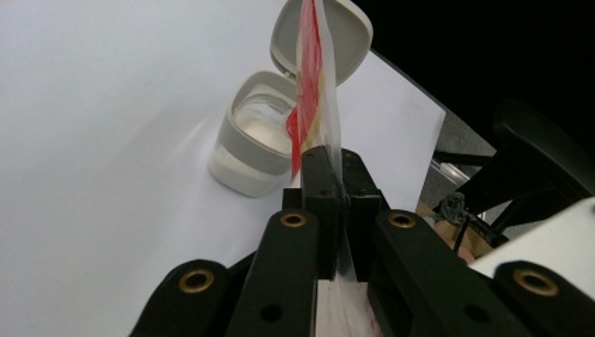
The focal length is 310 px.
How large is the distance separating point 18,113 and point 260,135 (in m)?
0.212

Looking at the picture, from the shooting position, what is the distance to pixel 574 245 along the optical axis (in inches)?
4.82

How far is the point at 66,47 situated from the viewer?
12.08 inches

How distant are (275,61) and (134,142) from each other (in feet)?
0.521

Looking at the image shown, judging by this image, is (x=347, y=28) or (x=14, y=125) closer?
(x=347, y=28)

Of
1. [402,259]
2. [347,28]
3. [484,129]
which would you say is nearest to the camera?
[402,259]

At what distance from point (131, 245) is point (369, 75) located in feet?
1.279

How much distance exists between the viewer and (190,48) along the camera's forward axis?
0.365 meters

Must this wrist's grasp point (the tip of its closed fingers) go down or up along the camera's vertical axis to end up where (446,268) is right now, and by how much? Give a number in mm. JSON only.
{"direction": "down", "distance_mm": 17}

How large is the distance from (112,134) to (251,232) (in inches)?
6.46

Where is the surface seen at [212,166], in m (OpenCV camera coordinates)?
(-0.084, -0.002, 0.300)

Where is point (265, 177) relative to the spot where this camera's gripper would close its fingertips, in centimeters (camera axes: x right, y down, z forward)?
(-3.8, 0.6, 15.8)

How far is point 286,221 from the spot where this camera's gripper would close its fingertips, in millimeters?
38

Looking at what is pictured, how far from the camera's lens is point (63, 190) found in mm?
257

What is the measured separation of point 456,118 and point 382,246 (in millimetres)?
1702

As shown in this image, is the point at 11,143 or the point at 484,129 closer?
the point at 11,143

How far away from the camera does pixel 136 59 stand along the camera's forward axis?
1.089ft

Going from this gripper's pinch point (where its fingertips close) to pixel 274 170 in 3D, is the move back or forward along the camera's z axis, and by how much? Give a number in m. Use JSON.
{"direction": "forward", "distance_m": 0.143}

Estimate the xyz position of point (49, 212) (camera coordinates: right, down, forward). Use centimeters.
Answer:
(-20.2, 3.6, 24.6)

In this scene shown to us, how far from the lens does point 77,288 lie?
9.23 inches

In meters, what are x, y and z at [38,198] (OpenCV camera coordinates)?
(-0.212, 0.025, 0.247)

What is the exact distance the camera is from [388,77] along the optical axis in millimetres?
483

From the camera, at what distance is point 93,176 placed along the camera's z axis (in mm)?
270

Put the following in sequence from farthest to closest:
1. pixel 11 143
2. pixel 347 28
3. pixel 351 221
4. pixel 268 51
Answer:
1. pixel 268 51
2. pixel 11 143
3. pixel 347 28
4. pixel 351 221

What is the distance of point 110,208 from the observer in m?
0.265

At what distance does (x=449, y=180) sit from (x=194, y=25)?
136.3 centimetres

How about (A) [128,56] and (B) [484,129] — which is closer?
(A) [128,56]
